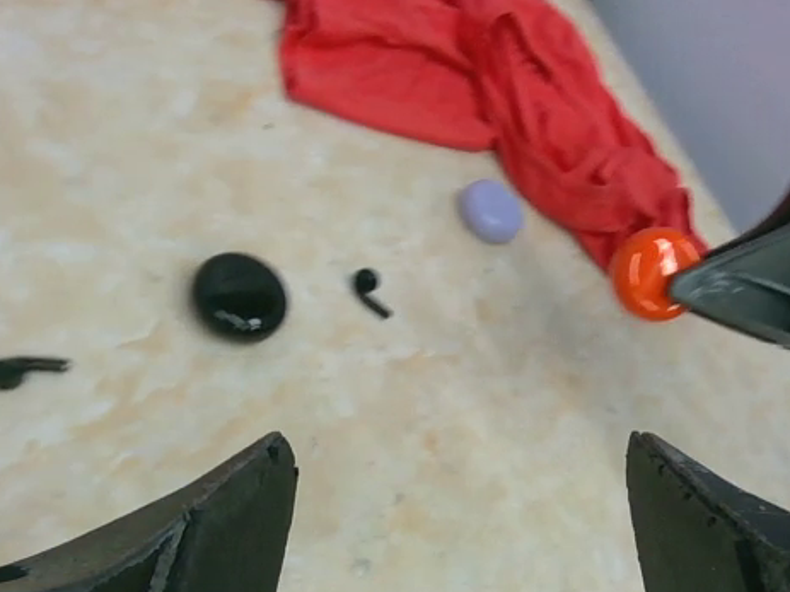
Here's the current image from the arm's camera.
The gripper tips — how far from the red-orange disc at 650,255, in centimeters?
about 22.7 cm
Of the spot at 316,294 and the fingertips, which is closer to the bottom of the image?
the fingertips
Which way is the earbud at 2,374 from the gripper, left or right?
left
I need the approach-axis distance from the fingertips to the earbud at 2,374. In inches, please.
about 3.4 in
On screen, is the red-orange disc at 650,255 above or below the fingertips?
above
